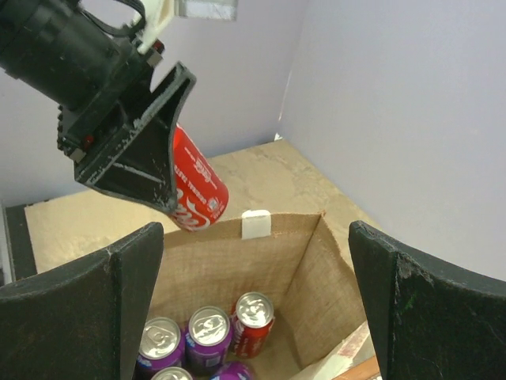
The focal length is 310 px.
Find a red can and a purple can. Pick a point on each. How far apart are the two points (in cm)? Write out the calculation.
Red can: pixel (254, 309), depth ≈ 44.4 cm
Purple can: pixel (208, 334), depth ≈ 41.0 cm
Offset across the image ≈ 6.4 cm
Depth offset = 44.4 - 41.0 = 3.4 cm
Total distance = sqrt(offset across the image^2 + depth offset^2) = sqrt(6.4^2 + 3.4^2) = 7.2 cm
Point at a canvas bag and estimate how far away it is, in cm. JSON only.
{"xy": [296, 265], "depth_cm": 47.1}
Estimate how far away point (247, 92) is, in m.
0.847
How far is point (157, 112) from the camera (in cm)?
20.5
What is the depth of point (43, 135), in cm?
61.8
